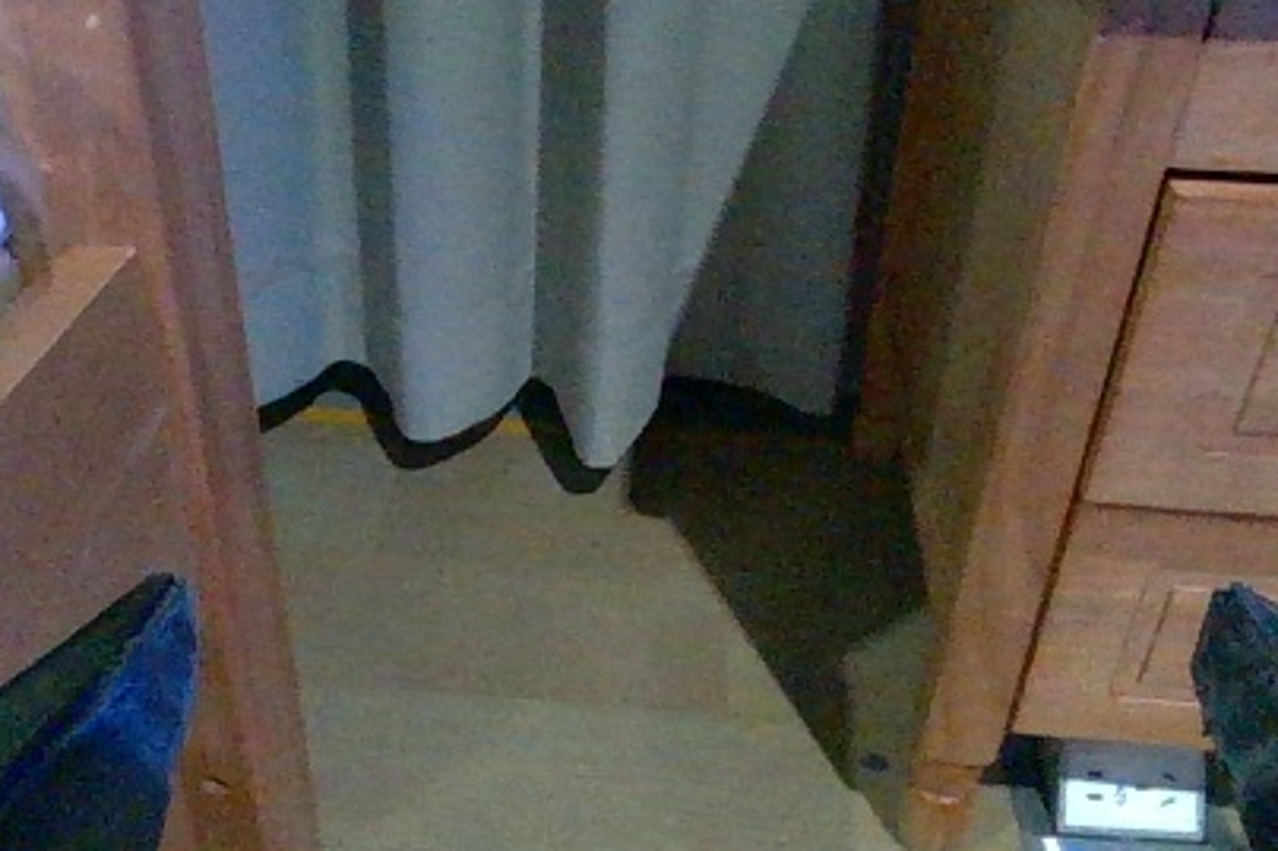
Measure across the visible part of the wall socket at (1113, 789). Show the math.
Real span ≈ 7.8 cm
Edge pixels: (1058, 786), (1203, 794)
Apparent span = √((1203 - 1058)² + (794 - 786)²) = 145 px
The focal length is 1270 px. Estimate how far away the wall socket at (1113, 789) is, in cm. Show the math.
Distance = focal length × real span / apparent span = 1270 × 7.8 / 145 = 68.3 cm
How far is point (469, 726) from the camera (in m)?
0.749
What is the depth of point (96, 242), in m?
0.407
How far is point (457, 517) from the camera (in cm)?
90.2
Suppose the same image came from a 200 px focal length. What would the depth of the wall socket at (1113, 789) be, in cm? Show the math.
Distance = focal length × real span / apparent span = 200 × 7.8 / 145 = 10.8 cm
